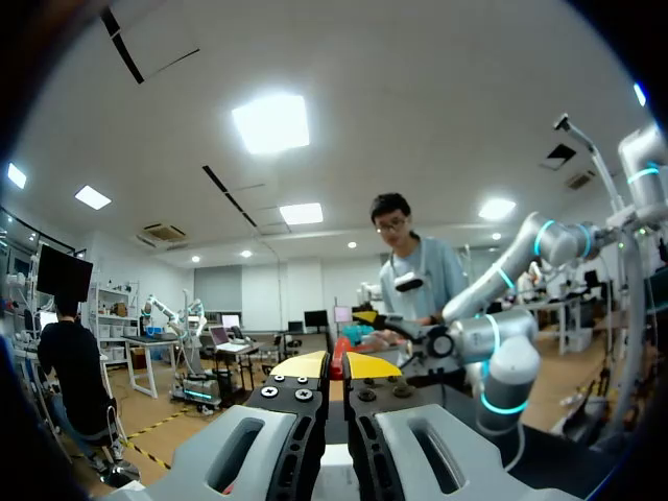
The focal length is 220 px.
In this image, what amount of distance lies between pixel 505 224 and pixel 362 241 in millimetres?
3645

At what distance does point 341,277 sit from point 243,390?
3.146 metres

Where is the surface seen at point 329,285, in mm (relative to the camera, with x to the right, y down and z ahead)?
(-212, 609, 4854)

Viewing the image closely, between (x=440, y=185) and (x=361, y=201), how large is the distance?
1199 mm

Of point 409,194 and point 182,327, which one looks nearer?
point 182,327

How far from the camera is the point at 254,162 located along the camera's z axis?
2031 millimetres

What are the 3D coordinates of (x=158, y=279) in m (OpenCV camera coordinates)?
(-4.264, 0.504, 3.919)

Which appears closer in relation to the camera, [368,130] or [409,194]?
[368,130]

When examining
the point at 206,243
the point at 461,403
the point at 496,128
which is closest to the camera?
the point at 461,403

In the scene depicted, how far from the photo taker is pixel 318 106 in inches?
58.61

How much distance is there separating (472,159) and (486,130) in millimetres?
523

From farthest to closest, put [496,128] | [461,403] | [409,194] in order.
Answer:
[409,194] > [496,128] > [461,403]

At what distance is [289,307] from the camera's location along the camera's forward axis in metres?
4.722

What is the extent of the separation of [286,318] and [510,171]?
16.658ft

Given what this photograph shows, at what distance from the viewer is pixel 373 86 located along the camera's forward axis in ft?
4.279

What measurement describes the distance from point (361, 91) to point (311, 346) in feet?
14.118

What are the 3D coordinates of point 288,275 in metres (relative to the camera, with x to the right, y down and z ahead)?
(-1.123, 0.384, 4.851)

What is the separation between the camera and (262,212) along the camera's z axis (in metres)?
3.126

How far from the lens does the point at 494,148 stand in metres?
1.919

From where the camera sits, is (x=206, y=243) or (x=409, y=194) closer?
(x=409, y=194)

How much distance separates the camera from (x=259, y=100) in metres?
1.318

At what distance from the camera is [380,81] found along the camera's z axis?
126.2cm

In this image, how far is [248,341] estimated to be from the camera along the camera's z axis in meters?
2.505
